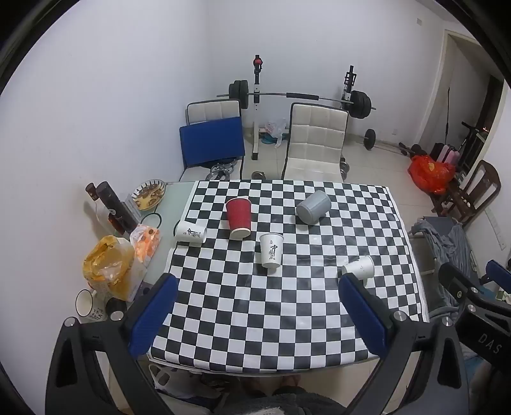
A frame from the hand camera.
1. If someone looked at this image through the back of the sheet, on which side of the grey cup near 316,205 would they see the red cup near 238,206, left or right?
Right.
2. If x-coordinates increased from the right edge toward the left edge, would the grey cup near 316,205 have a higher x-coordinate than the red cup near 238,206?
No.
